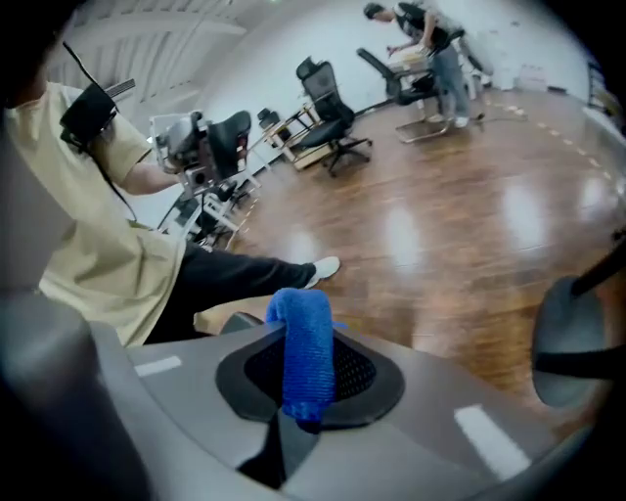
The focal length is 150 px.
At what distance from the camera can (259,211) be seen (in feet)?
7.477

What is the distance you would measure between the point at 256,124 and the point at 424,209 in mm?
3864

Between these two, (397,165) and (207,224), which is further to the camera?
(207,224)

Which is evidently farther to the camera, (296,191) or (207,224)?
(207,224)

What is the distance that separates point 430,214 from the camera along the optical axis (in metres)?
0.740

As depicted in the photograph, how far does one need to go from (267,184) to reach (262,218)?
4.019 ft

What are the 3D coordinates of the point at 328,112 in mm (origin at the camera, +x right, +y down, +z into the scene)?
(137, -1348, 1165)

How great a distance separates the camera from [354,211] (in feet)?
3.627

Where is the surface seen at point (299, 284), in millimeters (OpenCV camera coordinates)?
(-84, 214, 825)

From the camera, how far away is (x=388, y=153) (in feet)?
4.039

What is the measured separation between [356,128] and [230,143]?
2653 mm

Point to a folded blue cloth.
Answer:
[305, 342]

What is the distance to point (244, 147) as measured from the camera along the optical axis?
0.676 feet

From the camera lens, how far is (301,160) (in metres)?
2.059

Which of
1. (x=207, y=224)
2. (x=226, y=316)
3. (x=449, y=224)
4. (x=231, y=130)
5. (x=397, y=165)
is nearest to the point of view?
(x=231, y=130)

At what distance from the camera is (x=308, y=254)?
3.828 feet

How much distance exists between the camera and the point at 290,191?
2000 mm

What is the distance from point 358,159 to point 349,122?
41.4 centimetres
